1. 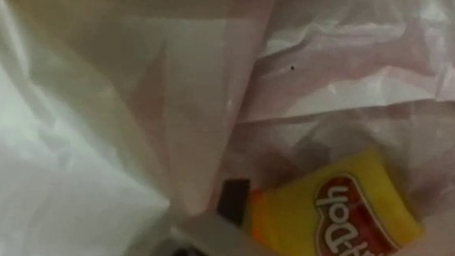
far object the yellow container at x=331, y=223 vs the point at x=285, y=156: the point at x=285, y=156
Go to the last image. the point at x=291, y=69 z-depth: 20.0cm
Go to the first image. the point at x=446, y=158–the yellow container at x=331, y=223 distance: 5.6cm
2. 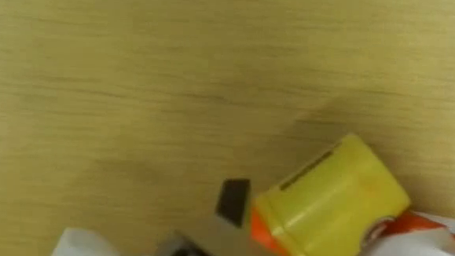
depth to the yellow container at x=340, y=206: 20.9cm
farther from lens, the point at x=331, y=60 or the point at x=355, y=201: the point at x=331, y=60
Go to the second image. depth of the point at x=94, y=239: 26.8cm
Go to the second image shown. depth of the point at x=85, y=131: 27.1cm
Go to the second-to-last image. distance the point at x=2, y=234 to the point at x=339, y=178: 10.8cm
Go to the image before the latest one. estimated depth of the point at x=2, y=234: 13.9cm
